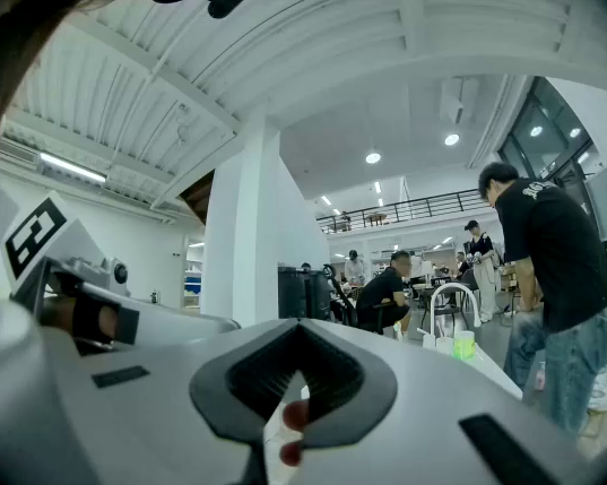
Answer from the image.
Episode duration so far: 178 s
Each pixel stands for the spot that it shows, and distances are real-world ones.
**Question:** How far is it from the spot at pixel <261, 300> over to the spot at pixel <367, 223>?
**Answer:** Approximately 6.64 meters.

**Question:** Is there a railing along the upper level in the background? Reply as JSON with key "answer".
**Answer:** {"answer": "yes"}

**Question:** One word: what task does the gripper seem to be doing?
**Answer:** Grasping

**Question:** which of the faucet seen at <450, 285> and the spot at pixel <263, 309> does the camera see from farther away
**Answer:** I'd go with the spot at pixel <263, 309>.

**Question:** the depth at the spot at pixel <439, 182>?
**Answer:** 5.17 meters or so.

**Question:** What's the 3D distance the spot at pixel <439, 182> to the faucet seen at <450, 285>?
**Answer:** Somewhere around 6.85 meters.

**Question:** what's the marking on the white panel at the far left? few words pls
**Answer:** black and white square fiducial-style marker

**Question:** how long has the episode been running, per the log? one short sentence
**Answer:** The episode has been running for 178 s.

